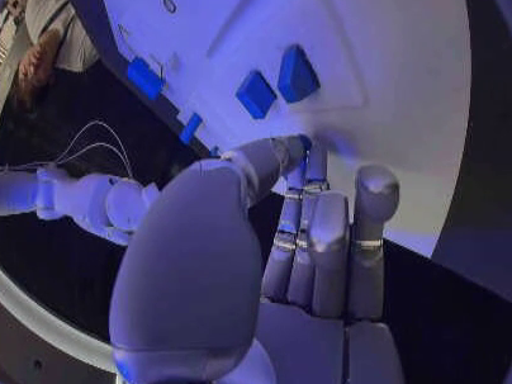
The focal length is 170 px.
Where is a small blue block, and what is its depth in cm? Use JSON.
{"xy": [299, 80], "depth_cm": 7.0}
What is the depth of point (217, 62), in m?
0.12
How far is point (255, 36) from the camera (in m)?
0.08
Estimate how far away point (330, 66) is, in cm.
6.5
